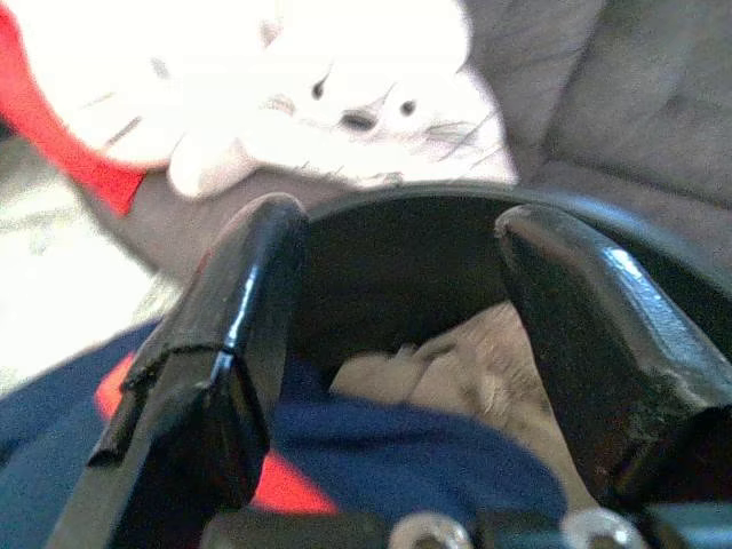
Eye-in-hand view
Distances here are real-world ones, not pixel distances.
[request] dist the spot at pixel (203, 311) to the spot at pixel (17, 413)? No need to be exact.
[reply] Looks like 14 centimeters.
[request] I want to know how far the spot at pixel (203, 311) is from the camera. No need to be exact.
[reply] It's roughly 6 centimeters from the lens.
[request] Report the depth value at the spot at pixel (141, 374). No need to be exact.
[reply] 6 centimeters.
[request] Work out how far the spot at pixel (597, 312) is from the camera's viewpoint. No need to be exact.
[reply] The depth is 7 centimeters.
